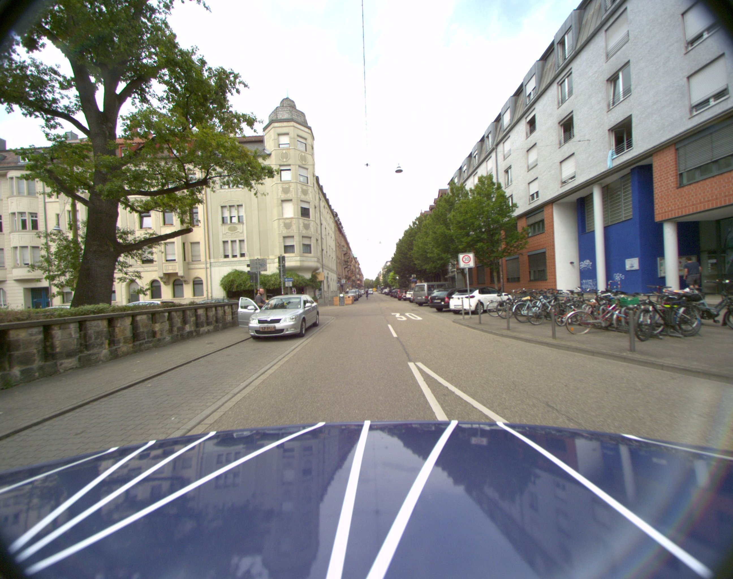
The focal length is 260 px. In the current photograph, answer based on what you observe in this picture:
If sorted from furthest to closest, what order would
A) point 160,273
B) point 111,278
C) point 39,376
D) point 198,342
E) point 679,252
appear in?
1. point 160,273
2. point 679,252
3. point 111,278
4. point 198,342
5. point 39,376

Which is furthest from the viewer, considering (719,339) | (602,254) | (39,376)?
(602,254)

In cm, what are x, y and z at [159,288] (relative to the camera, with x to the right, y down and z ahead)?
(-2184, -39, 2689)

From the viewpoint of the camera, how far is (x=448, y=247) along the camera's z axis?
2987 cm

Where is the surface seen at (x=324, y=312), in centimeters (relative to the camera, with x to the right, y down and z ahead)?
(-340, 155, 2012)

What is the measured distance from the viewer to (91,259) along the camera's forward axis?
10035 millimetres

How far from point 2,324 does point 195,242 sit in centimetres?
2498

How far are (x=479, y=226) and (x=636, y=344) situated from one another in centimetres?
1489

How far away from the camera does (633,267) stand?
546 inches

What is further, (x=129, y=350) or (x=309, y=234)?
(x=309, y=234)

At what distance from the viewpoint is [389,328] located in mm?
10580

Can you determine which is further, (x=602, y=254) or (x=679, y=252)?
(x=602, y=254)

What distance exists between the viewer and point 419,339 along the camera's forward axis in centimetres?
821

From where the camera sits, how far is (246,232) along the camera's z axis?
26.4 m

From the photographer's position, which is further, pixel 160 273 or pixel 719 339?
pixel 160 273

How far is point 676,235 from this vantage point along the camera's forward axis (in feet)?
39.0

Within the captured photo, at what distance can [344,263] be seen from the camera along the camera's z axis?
6161cm

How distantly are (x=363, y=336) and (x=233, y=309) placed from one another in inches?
258

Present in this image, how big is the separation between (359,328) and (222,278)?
2100cm

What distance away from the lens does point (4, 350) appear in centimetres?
434

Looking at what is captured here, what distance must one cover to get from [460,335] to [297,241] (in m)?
20.7

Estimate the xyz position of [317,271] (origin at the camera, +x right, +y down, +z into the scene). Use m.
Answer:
(-5.82, -2.36, 29.71)

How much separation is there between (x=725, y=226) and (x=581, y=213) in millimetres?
6363
